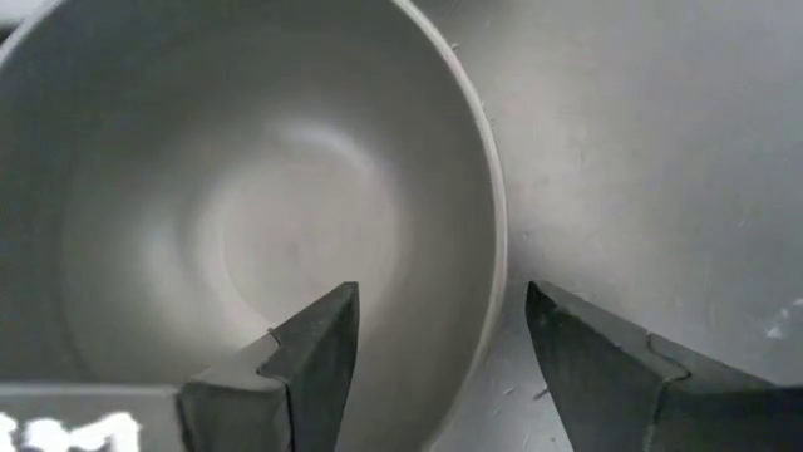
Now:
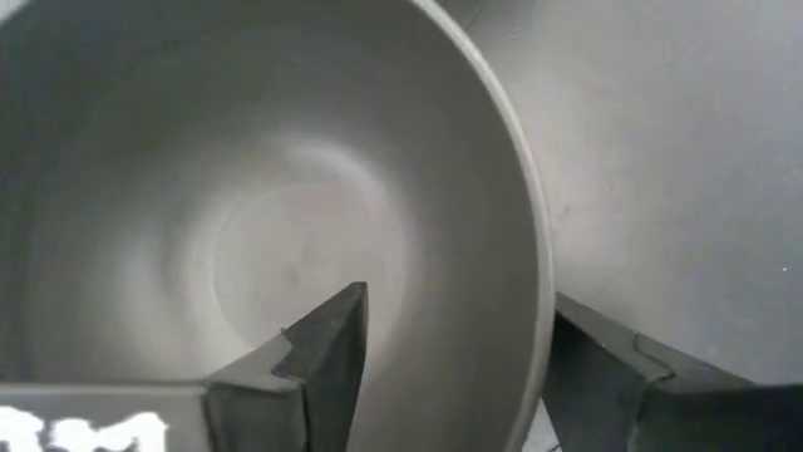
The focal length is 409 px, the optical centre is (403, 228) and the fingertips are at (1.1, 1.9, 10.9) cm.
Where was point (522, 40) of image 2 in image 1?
[499, 30]
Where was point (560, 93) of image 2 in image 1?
[535, 74]
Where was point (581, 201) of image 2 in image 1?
[556, 173]
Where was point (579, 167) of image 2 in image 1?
[554, 142]
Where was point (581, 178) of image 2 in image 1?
[556, 152]
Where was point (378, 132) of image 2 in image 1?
[368, 115]
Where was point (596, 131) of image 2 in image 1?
[570, 108]
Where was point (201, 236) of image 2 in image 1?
[210, 221]
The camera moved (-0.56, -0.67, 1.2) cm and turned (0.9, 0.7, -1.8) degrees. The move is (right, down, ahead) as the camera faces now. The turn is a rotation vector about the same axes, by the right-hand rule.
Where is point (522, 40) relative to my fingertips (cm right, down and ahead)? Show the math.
Same point in image 1: (499, 30)
Lens distortion: small
With the camera's turn undone = (499, 30) rotated by (-0.9, -0.7, 1.8) degrees = (499, 41)
Parallax in x = 499 - 522 = -23 px
Pixels from centre = 499 - 403 = 96 px
Depth = (focal length * move right - pixels from centre * move ahead) / parallax = (409 * (-0.56) - 96 * 1.2) / (-23) = (-229.04 - 115.2) / (-23) = -344.24 / (-23) = 15.0 cm
Right of the camera = (x - centre x) * depth / focal length = (522 - 403) * 15.0 / 409 = 4.4 cm
Down from the camera = (y - centre y) * depth / focal length = (40 - 228) * 15.0 / 409 = -6.9 cm
Offset = (right, down, depth) - fingertips = (4.4, -6.9, 15.0) - (1.1, 1.9, 10.9) = (3.3, -8.8, 4.1) cm
If I closed now, would that point be between the fingertips? no
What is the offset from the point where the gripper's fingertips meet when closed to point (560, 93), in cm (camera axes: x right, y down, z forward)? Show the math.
Same point in image 1: (535, 74)
Lens distortion: small
With the camera's turn undone = (535, 74) rotated by (-0.9, -0.7, 1.8) degrees = (533, 86)
Parallax in x = 533 - 560 = -27 px
Pixels from centre = 533 - 403 = 130 px
Depth = (focal length * move right - pixels from centre * move ahead) / parallax = (409 * (-0.56) - 130 * 1.2) / (-27) = (-229.04 - 156) / (-27) = -385.04 / (-27) = 14.3 cm
Right of the camera = (x - centre x) * depth / focal length = (560 - 403) * 14.3 / 409 = 5.5 cm
Down from the camera = (y - centre y) * depth / focal length = (93 - 228) * 14.3 / 409 = -4.7 cm
Offset = (right, down, depth) - fingertips = (5.5, -4.7, 14.3) - (1.1, 1.9, 10.9) = (4.4, -6.6, 3.4) cm
If I closed now, would that point be between the fingertips? no
